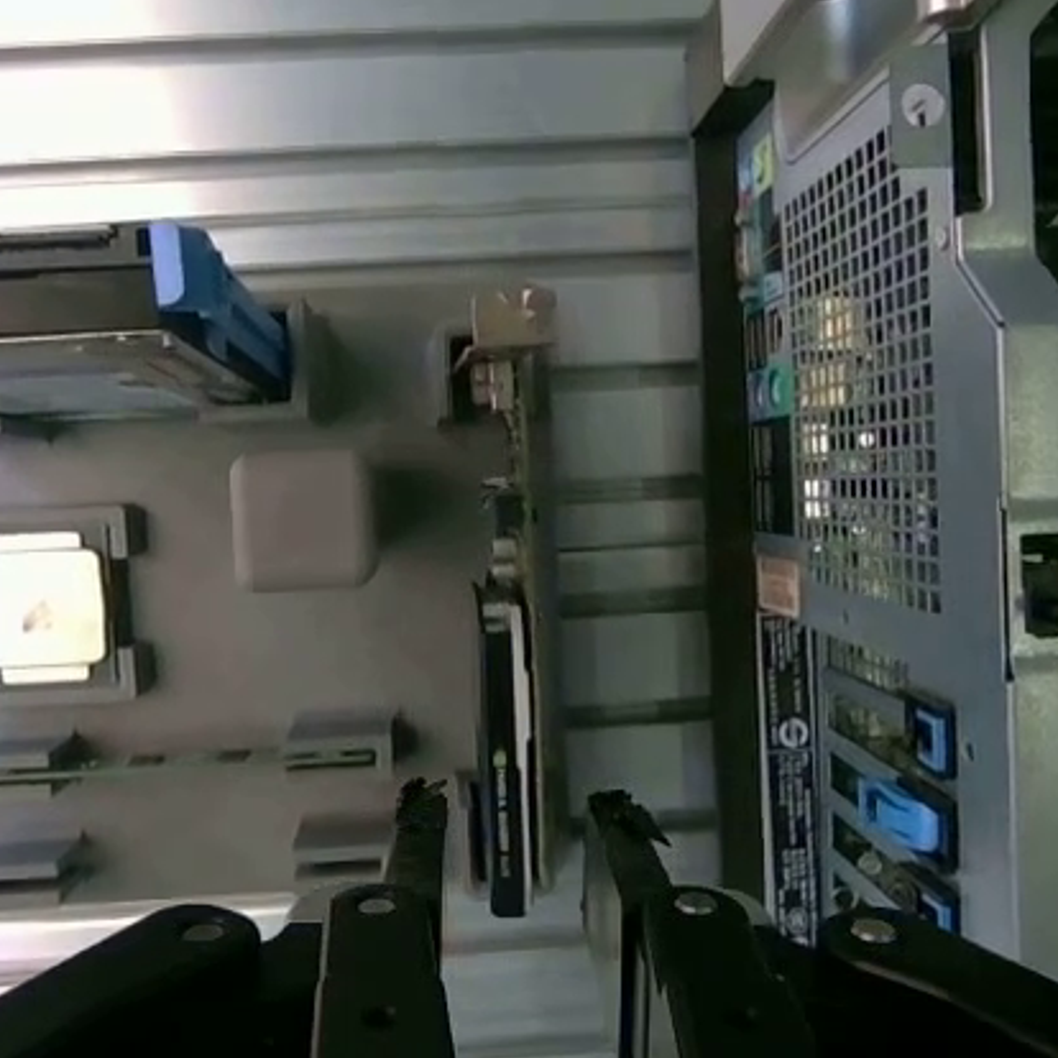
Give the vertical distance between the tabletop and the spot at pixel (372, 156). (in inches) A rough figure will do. ~0 in
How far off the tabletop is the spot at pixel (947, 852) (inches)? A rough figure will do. ~6 in
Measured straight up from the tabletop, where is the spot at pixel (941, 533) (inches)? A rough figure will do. ~6 in
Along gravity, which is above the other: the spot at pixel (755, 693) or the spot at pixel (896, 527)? the spot at pixel (896, 527)
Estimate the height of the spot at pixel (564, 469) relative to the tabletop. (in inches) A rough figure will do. ~0 in
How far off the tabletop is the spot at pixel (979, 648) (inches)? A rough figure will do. ~6 in
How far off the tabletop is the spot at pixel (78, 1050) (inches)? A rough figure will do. ~11 in
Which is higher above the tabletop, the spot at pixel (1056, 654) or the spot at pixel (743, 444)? the spot at pixel (1056, 654)
